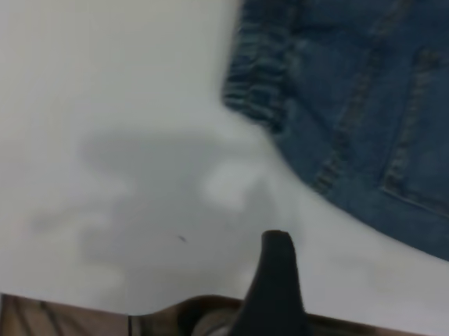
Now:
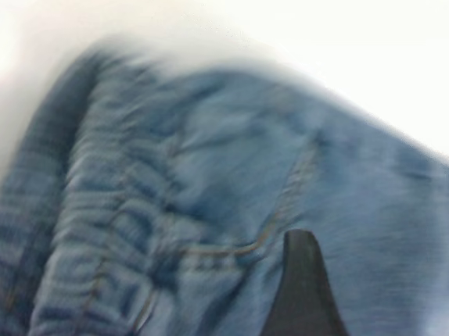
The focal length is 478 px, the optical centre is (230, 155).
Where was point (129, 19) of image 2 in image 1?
out of view
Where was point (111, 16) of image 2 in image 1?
out of view
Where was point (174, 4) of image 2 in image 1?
out of view
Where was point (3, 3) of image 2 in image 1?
out of view
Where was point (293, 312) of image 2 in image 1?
on the gripper
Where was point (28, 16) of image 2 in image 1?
out of view
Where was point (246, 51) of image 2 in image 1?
out of view
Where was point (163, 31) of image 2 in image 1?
out of view
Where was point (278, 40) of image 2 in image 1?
out of view
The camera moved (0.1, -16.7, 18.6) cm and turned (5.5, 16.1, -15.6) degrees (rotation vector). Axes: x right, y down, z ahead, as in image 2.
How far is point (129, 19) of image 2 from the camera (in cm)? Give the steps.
Match in image 1: out of view, so can't triangulate
Depth ≈ 19.6 cm
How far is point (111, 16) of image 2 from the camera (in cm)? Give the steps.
Match in image 1: out of view, so can't triangulate
Depth ≈ 19.2 cm
